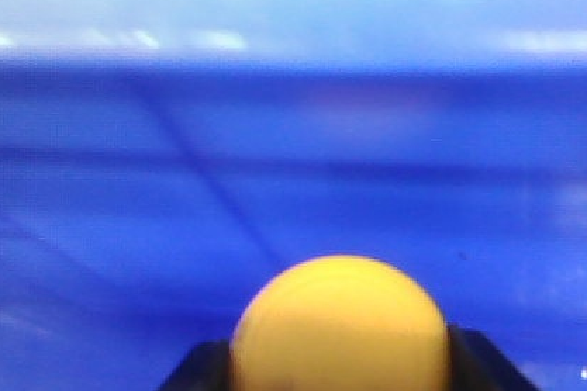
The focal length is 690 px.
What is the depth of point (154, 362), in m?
0.230
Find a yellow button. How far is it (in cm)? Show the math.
Location: (339, 380)
Edge pixels: (231, 372), (449, 372)
Size in the image = 449 − 231 = 218 px
Physical size ≈ 3.2 cm
Distance from the camera = focal length × physical size ÷ size in the image = 690 × 3.2 ÷ 218 = 10.1 cm
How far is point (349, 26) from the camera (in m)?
0.083
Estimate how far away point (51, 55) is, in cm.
8.7
